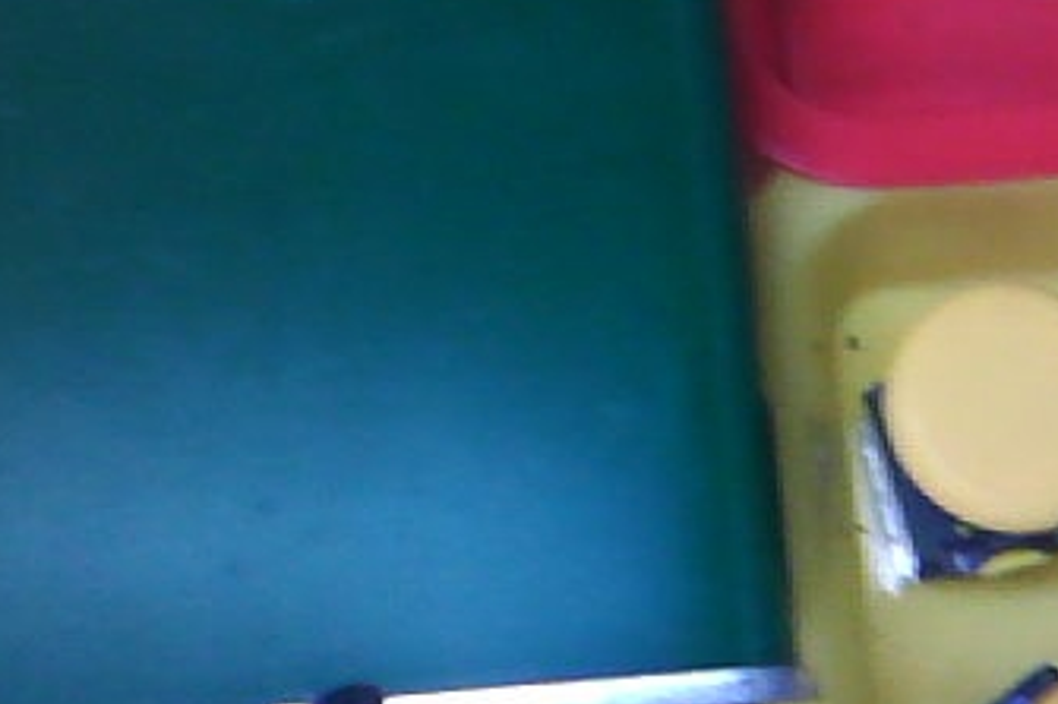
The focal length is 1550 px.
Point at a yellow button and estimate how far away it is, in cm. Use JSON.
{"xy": [1005, 393], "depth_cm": 23.3}
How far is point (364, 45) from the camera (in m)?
0.25
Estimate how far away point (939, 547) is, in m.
0.27
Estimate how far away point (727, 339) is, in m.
0.24
